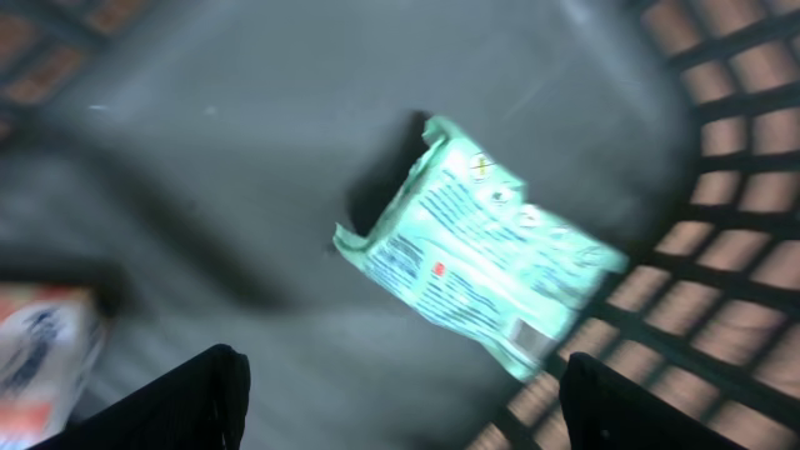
**Question:** Compute the lateral displacement of the teal pack from the center of the fingertips.
**Answer:** 1.3 in to the right

**Question:** I need the approach-axis distance from the fingertips to the teal pack.
**Answer:** roughly 3.2 in

